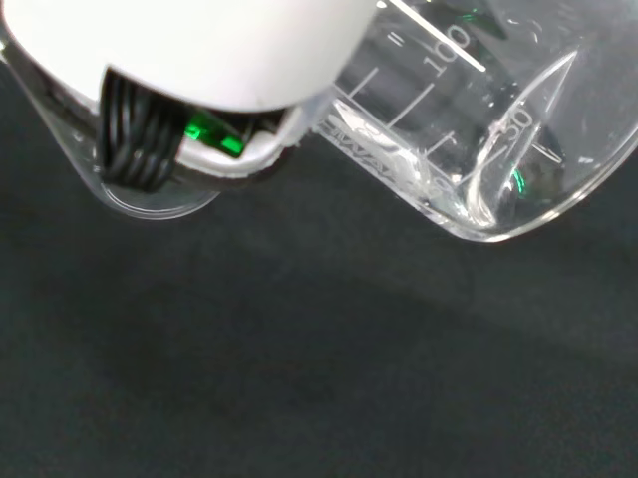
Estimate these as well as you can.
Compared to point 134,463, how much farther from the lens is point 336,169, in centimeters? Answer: 5.2
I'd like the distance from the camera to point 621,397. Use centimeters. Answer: 23.9
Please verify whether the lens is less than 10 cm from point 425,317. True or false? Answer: False
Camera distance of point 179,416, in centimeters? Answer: 22.0
